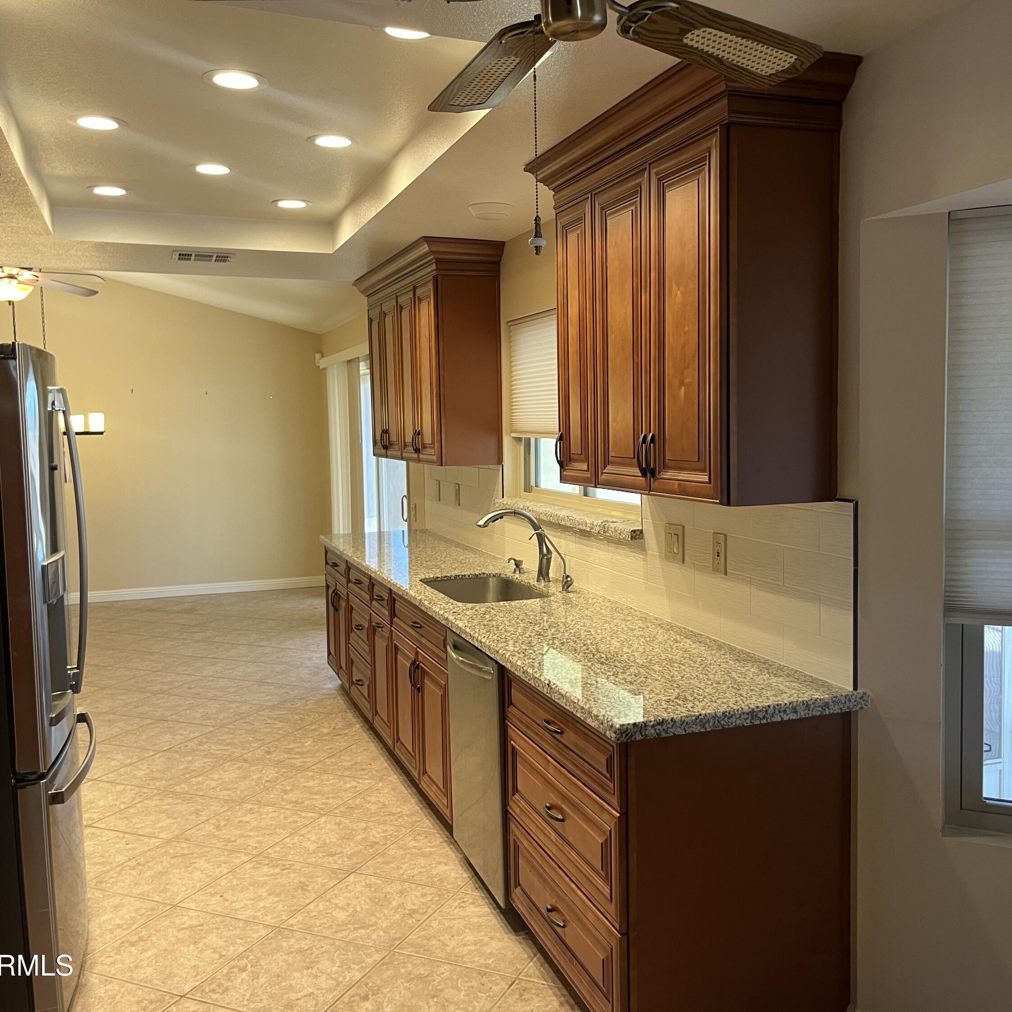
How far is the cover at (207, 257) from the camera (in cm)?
499.1
